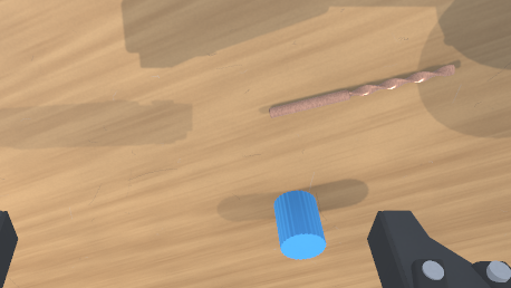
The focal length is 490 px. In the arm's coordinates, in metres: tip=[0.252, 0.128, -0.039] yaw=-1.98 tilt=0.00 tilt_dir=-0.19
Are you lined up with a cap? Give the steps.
Cap: pixel (299, 226)
Where the gripper would land: (192, 105)
Error right in the picture ≈ 0.040 m
Error up in the picture ≈ -0.046 m
Picture right, in the arm's axes = (cos(yaw), sin(yaw)) = (cos(-1.98), sin(-1.98)) = (-0.398, -0.917)
Picture up, in the arm's axes = (-sin(yaw), cos(yaw)) = (0.917, -0.398)
Move = error right * picture right + error up * picture up = 0.040 * (-0.398, -0.917) + (-0.046) * (0.917, -0.398) = (-0.058, -0.018) m
New position = tip + move = (0.252, 0.128) + (-0.058, -0.018) = (0.194, 0.110) m
Distance to move = sqrt((-0.058)^2 + (-0.018)^2) = 0.061 m
Lined up (within 0.02 m)? 0.061 >= 0.02, so no
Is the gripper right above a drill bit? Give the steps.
Drill bit: pixel (357, 92)
Where the gripper would land: (192, 105)
Error right in the picture ≈ 0.054 m
Error up in the picture ≈ 0.007 m
Picture right, in the arm's axes = (cos(yaw), sin(yaw)) = (cos(-1.98), sin(-1.98)) = (-0.398, -0.917)
Picture up, in the arm's axes = (-sin(yaw), cos(yaw)) = (0.917, -0.398)
Move = error right * picture right + error up * picture up = 0.054 * (-0.398, -0.917) + 0.007 * (0.917, -0.398) = (-0.015, -0.052) m
New position = tip + move = (0.252, 0.128) + (-0.015, -0.052) = (0.237, 0.076) m
Distance to move = sqrt((-0.015)^2 + (-0.052)^2) = 0.054 m
Lined up (within 0.02 m)? 0.054 >= 0.02, so no
